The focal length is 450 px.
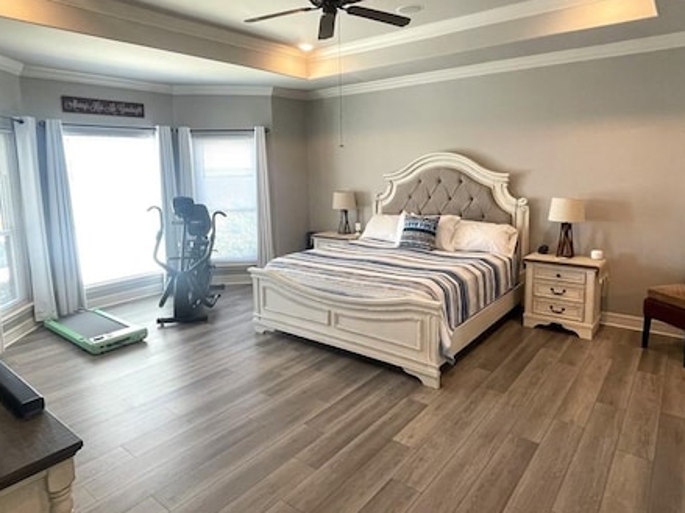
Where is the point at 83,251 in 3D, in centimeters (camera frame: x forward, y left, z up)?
(508, 287, 7)

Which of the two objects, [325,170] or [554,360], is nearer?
[554,360]

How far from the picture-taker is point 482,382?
3.25 m

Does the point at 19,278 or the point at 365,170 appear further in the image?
the point at 365,170

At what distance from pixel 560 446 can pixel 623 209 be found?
2.45 meters

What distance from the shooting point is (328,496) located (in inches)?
88.2

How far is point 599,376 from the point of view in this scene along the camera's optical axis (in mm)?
3268

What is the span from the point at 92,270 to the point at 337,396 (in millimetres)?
3547

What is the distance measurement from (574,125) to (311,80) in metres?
2.92

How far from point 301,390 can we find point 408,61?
10.7 ft

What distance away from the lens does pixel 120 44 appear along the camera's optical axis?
356 centimetres

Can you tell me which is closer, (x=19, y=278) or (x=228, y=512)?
(x=228, y=512)

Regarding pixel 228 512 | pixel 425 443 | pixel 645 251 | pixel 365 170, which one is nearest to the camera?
pixel 228 512

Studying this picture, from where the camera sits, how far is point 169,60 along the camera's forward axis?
410cm

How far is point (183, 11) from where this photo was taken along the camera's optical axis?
11.8 feet

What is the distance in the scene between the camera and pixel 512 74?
14.3ft

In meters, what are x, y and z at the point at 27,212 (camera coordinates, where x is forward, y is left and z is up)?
(4.37, 3.02, 0.44)

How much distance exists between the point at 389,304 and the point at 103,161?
3830mm

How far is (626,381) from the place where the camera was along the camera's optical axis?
3180 mm

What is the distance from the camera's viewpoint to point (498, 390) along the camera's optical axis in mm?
3139

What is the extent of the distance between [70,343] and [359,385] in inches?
107

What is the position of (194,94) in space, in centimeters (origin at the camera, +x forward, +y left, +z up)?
(553, 185, 205)

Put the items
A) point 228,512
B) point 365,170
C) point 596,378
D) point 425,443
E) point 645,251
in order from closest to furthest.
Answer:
point 228,512 < point 425,443 < point 596,378 < point 645,251 < point 365,170
